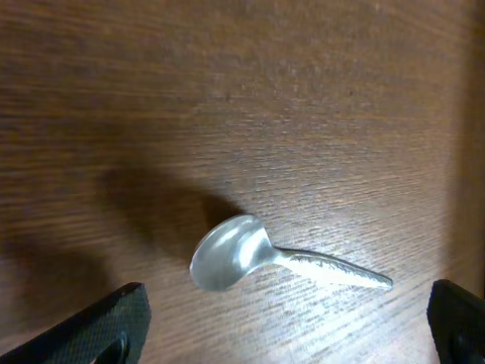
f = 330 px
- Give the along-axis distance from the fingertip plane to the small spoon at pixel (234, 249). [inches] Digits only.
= 0.9
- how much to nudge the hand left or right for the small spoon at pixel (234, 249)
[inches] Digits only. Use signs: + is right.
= -0.7
